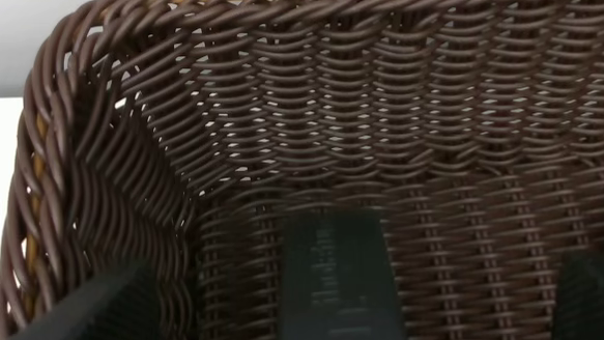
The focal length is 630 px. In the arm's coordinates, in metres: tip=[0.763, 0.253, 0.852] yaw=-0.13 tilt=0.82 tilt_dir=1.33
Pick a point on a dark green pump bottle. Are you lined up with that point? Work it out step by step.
Dark green pump bottle: pixel (334, 289)
Where the gripper would land if lowered straight down: (330, 305)
Gap right in the picture ≈ 0.001 m
Gap up in the picture ≈ 0.005 m
Picture right, in the arm's axes = (cos(yaw), sin(yaw)) = (cos(-0.13), sin(-0.13)) = (0.992, -0.130)
Picture up, in the arm's axes = (-sin(yaw), cos(yaw)) = (0.130, 0.992)
Move = gap right · picture right + gap up · picture up = 0.001 · (0.992, -0.130) + 0.005 · (0.130, 0.992) = (0.002, 0.005) m
Target = tip + move = (0.763, 0.253) + (0.002, 0.005) = (0.765, 0.258) m
Length of the move = √(0.002² + 0.005²) = 0.005 m
Lined up (within 0.02 m)? 0.005 < 0.02, so yes
